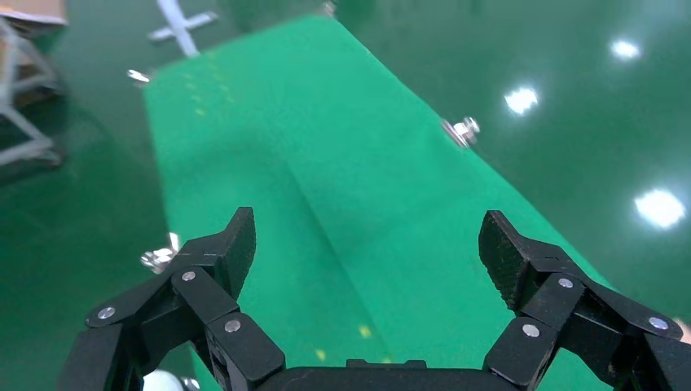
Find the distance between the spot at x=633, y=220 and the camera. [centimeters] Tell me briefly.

55.8 centimeters or so.

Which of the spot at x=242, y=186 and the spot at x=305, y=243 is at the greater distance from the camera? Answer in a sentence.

It would be the spot at x=242, y=186.

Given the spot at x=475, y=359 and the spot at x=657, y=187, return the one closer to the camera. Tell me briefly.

The spot at x=475, y=359.

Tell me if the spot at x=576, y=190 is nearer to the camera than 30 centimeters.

No.

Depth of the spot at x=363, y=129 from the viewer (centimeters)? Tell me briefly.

74.9 centimeters, roughly.

